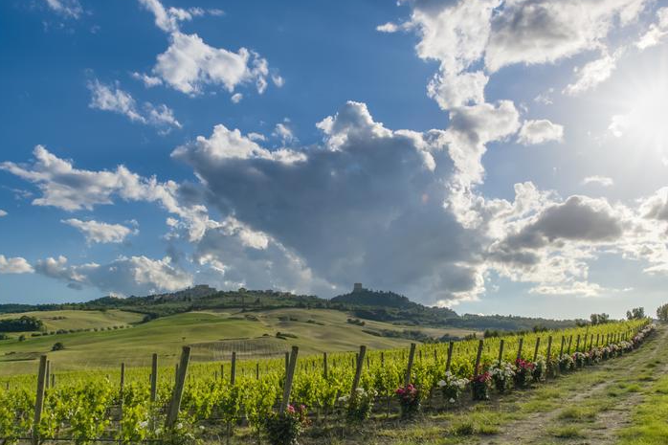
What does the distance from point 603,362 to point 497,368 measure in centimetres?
1769

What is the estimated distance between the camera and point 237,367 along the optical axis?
129 feet

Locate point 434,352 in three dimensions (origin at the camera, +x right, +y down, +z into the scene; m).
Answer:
(5.56, 7.24, 26.84)

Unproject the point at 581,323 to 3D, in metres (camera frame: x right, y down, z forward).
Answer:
(32.53, 13.49, 64.27)

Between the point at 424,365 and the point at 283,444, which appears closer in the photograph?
the point at 283,444

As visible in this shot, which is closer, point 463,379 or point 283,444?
point 283,444

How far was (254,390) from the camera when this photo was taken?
1454cm

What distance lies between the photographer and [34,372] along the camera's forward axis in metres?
54.1

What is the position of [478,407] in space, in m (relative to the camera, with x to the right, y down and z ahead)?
(4.78, 6.13, 15.98)

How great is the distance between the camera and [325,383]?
1514 cm

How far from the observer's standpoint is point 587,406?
14.4 meters

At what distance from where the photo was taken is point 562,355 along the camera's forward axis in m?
25.9

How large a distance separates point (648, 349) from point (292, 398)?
37456mm

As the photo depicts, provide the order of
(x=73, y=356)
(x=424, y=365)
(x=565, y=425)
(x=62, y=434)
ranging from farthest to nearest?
(x=73, y=356) → (x=424, y=365) → (x=62, y=434) → (x=565, y=425)

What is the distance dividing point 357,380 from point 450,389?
14.5ft

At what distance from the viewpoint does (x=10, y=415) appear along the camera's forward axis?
11.7 metres

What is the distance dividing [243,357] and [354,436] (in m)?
59.6

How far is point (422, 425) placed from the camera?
1325 centimetres

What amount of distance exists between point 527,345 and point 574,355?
15.4ft

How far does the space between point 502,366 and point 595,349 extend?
16547 millimetres

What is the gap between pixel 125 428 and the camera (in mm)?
9452

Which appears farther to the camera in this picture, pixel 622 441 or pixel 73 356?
pixel 73 356

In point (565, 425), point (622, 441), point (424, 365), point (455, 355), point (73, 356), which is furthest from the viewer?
point (73, 356)
